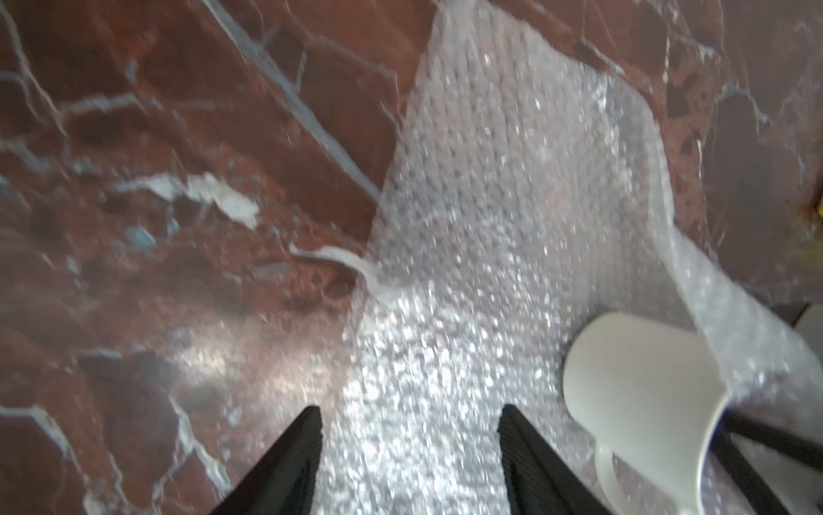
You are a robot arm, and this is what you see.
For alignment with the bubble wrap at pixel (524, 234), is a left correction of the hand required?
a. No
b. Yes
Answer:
a.
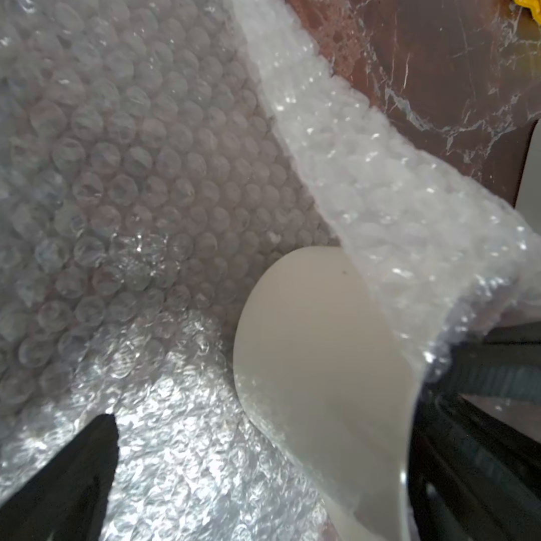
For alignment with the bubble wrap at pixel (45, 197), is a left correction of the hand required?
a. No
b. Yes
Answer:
b.
